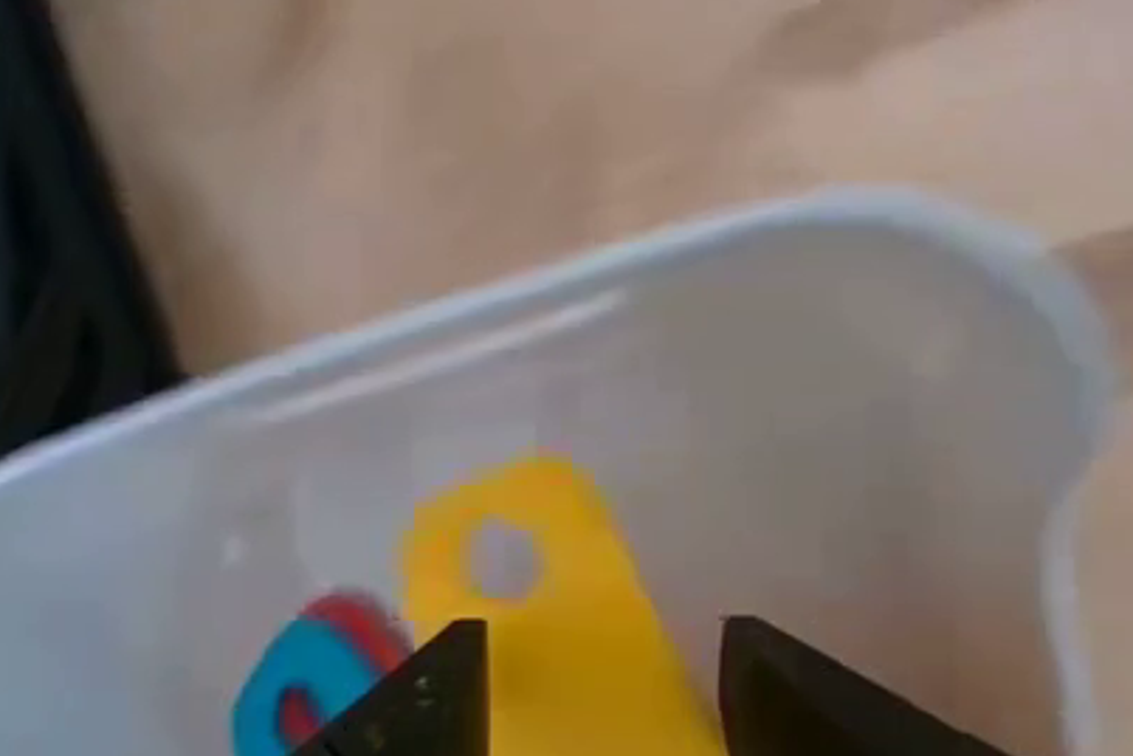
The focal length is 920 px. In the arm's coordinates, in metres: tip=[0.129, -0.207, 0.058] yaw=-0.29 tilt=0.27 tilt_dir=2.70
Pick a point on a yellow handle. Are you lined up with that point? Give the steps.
Yellow handle: at (570, 638)
Spot straight below the gripper: (609, 634)
Offset right in the picture ~ -0.005 m
Offset up in the picture ~ 0.000 m
Picture right, in the arm's axes = (cos(yaw), sin(yaw)) = (cos(-0.29), sin(-0.29)) = (0.958, -0.286)
Picture up, in the arm's axes = (-sin(yaw), cos(yaw)) = (0.286, 0.958)
Move = offset right * picture right + offset up * picture up = -0.005 * (0.958, -0.286) + 0.000 * (0.286, 0.958) = (-0.005, 0.001) m
New position = tip + move = (0.129, -0.207) + (-0.005, 0.001) = (0.124, -0.206) m
Distance to move = sqrt((-0.005)**2 + 0.001**2) = 0.005 m
Lined up (within 0.02 m)? 0.005 < 0.02, so yes
